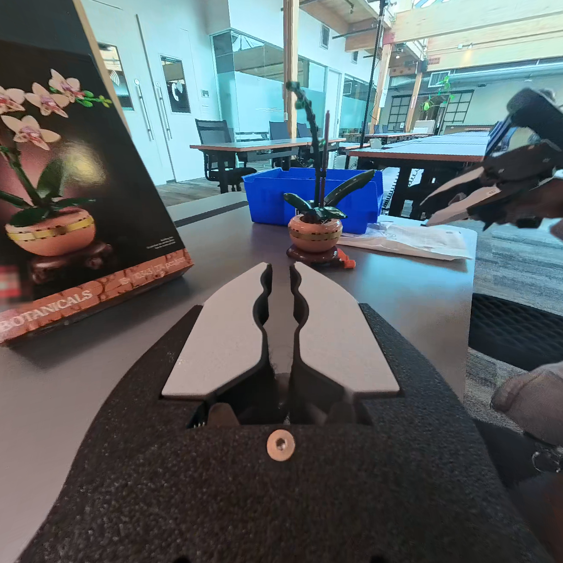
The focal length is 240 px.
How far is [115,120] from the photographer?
0.904ft

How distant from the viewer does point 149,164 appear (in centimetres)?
434.8

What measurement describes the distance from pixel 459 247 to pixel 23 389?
0.603 metres

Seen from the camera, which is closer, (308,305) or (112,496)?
(112,496)

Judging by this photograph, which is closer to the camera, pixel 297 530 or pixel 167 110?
pixel 297 530

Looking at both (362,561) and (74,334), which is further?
(74,334)

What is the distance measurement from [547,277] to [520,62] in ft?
20.365

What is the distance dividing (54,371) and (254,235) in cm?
37.0

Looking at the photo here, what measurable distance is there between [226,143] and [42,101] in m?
2.701

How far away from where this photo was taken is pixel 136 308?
0.961 ft

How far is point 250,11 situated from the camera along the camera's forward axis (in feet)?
14.286

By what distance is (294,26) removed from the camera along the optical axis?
3612mm

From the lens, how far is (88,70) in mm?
265

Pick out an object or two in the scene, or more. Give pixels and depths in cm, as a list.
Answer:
- white paper bag (420, 240): 45.5 cm
- blue plastic bin (274, 195): 51.1 cm

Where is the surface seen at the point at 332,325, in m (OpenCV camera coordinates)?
(0.018, 0.016, 0.085)

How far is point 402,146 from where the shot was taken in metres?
1.925

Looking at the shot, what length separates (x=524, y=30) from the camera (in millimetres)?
4427

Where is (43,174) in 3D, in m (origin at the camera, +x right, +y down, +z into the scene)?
(-0.230, -0.103, 0.228)
